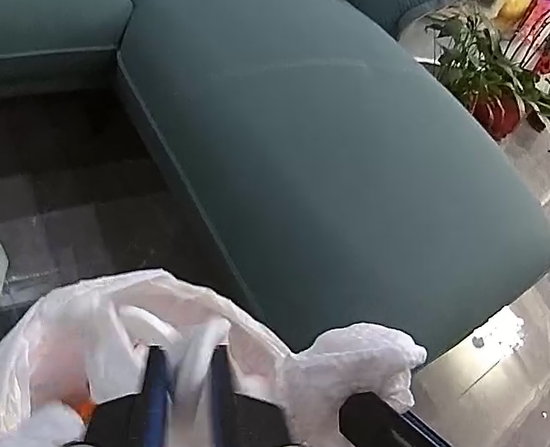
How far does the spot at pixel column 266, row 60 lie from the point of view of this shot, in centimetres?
83.8
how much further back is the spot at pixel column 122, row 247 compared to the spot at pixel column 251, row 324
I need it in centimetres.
55.5
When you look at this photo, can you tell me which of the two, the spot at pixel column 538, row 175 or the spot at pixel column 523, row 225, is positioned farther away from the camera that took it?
spot at pixel column 538, row 175
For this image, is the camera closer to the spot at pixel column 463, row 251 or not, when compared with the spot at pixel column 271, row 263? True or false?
False
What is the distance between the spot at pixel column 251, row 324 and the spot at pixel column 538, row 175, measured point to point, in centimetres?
253.0
